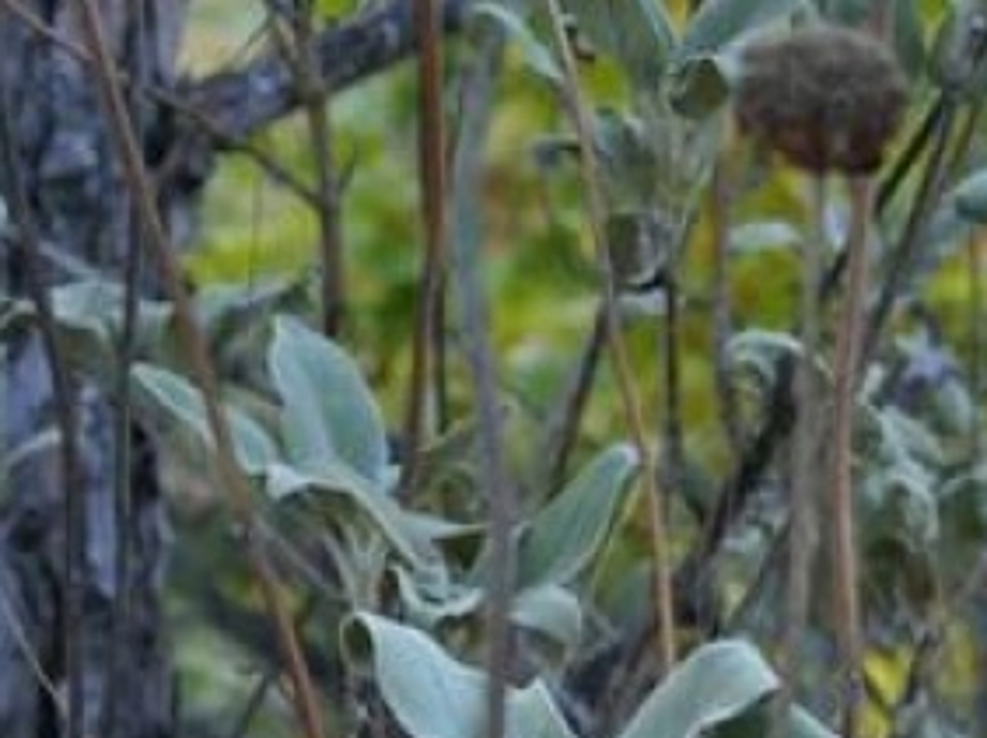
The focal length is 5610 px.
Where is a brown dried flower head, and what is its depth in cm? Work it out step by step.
Position in the image: (820, 96)
Edge pixels: (740, 78), (897, 117)
Size in pixels = √((897 - 740)² + (117 - 78)²) = 162 px
Real size ≈ 4.0 cm
Depth = focal length · real size / size in pixels = 5610 · 4.0 / 162 = 138.5 cm
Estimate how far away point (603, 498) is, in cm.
182.8
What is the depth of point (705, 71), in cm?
187.8
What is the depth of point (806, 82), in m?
1.381
